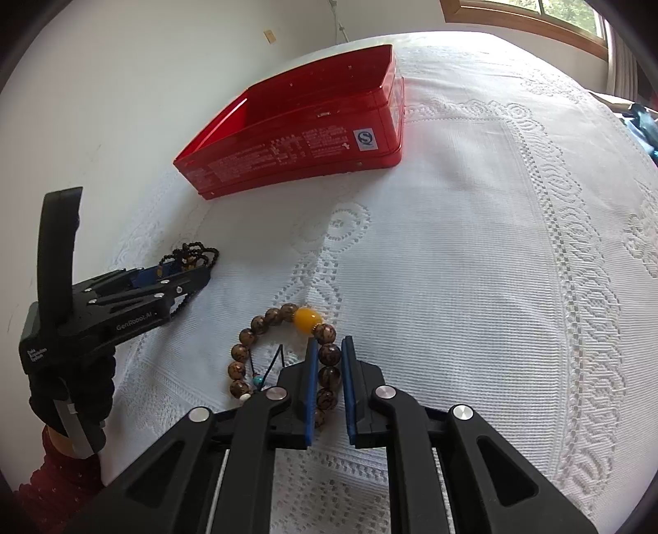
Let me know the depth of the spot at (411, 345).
approximately 11.6 centimetres
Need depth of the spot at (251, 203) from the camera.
approximately 23.1 centimetres
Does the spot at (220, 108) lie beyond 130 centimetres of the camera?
nope
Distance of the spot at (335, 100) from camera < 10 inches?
yep
